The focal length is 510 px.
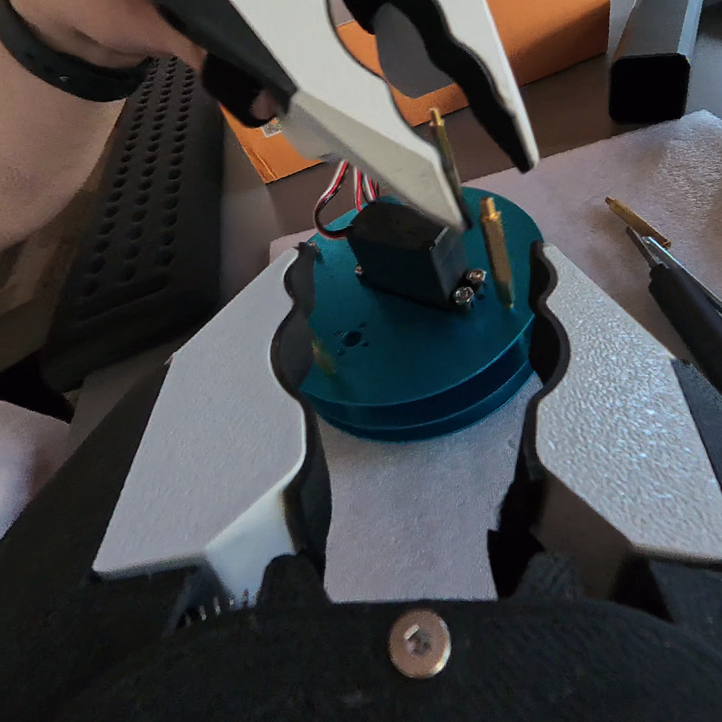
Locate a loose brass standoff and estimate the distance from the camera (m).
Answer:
(637,221), 0.226 m

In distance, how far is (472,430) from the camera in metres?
0.203

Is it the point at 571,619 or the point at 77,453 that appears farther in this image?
the point at 77,453

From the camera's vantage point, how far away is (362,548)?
193mm

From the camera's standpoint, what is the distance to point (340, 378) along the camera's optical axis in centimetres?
19.0

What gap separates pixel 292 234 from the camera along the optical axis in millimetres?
331

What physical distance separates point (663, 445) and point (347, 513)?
14.6 centimetres

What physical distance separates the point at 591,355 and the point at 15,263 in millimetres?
2388

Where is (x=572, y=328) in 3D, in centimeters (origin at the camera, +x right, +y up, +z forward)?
(4.1, 0.7, 9.3)

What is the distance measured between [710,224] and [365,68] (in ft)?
0.609

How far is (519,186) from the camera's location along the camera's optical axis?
28.1 centimetres

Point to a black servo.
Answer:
(406, 251)

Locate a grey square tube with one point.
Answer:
(657, 20)

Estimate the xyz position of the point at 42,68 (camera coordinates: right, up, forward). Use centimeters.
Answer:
(-13.3, 12.6, 22.1)

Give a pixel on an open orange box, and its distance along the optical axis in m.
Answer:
(512,20), 0.314 m

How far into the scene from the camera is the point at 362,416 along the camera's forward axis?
0.622 feet

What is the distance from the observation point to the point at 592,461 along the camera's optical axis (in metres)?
0.072

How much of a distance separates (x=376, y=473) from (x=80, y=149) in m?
0.232

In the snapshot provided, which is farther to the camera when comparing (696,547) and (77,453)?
(77,453)

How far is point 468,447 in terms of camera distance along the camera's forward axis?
20.0 centimetres
